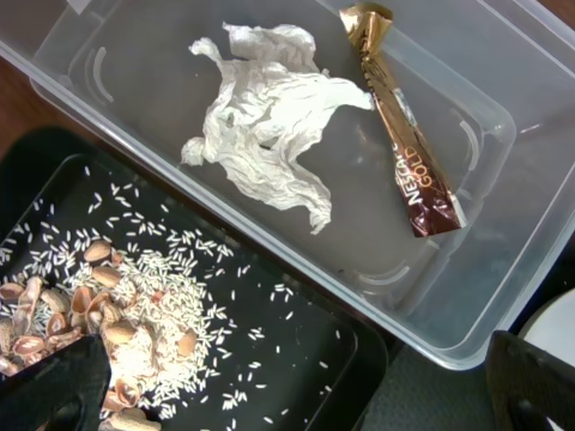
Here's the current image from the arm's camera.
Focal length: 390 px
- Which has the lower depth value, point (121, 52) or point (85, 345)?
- Point (85, 345).
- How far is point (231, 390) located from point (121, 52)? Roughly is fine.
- 25 cm.
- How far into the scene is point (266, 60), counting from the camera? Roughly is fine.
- 26 cm.
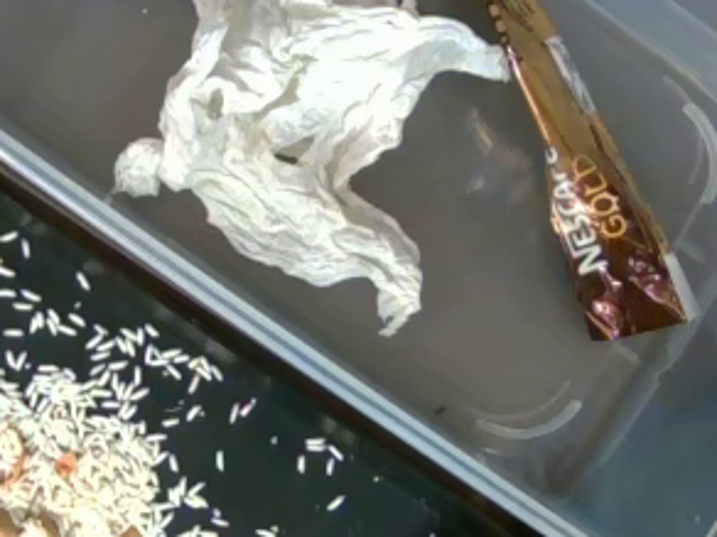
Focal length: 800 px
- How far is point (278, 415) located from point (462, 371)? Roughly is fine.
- 7 cm.
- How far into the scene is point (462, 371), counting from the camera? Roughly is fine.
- 29 cm.
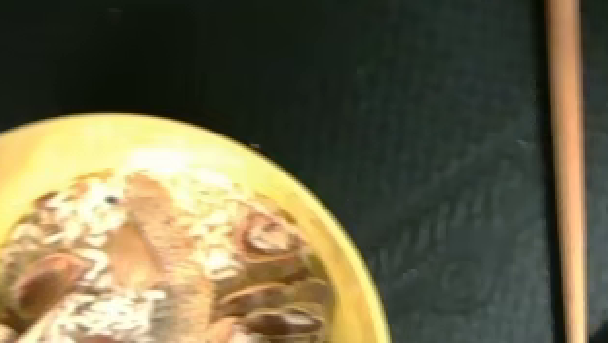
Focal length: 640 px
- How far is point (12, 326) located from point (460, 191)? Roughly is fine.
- 13 cm.
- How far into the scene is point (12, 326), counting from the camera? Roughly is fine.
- 17 cm.
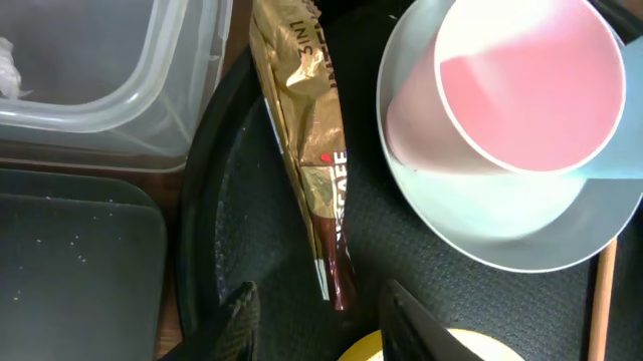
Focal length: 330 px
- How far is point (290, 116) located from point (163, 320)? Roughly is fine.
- 12 cm.
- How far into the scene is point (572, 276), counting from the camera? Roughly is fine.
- 21 cm.
